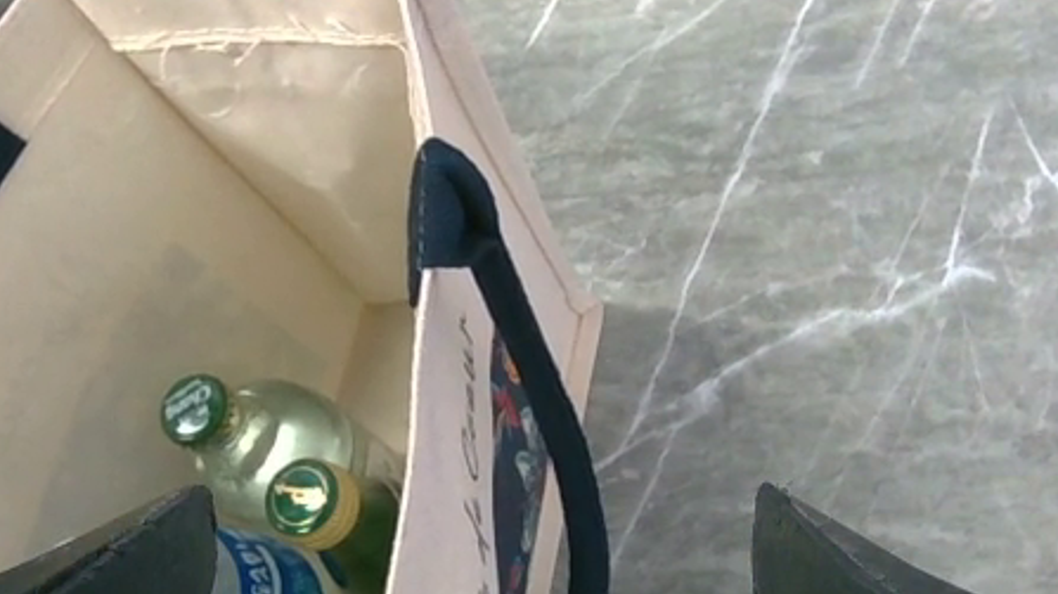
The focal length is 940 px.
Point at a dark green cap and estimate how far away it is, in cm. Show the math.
Position in the image: (195, 405)
Edge pixels: (195, 375), (195, 443)
Apparent size = 443 - 375 = 68 px
Actual size: about 2.5 cm
Depth = focal length * actual size / apparent size = 940 * 2.5 / 68 = 34.6 cm
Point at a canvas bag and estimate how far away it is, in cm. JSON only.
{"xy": [152, 192], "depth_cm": 36.2}
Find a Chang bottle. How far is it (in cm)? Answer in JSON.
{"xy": [242, 434], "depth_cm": 34.4}
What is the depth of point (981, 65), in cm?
49.1
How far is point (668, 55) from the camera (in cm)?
53.7
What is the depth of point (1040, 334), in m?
0.439
